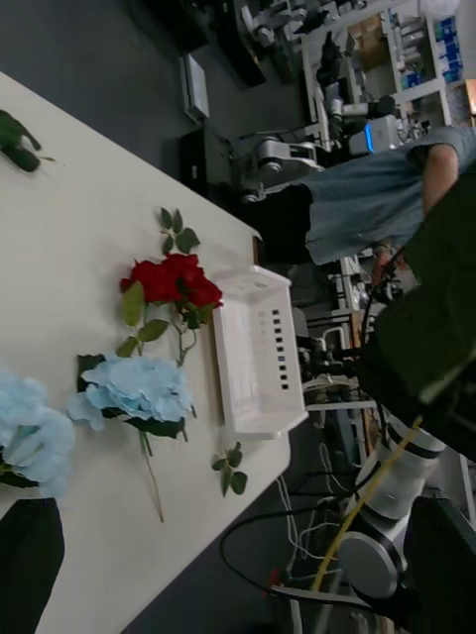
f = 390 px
Q1. How far off is the red roses @ 172,282 from whoever took this picture?
A1. 62.3 cm

Q2. How far away does the point at 143,142 sit from the point where this was shot?
A2. 206.7 cm

Q3. Farther one, the point at 194,200 or the point at 279,453?
A3. the point at 279,453

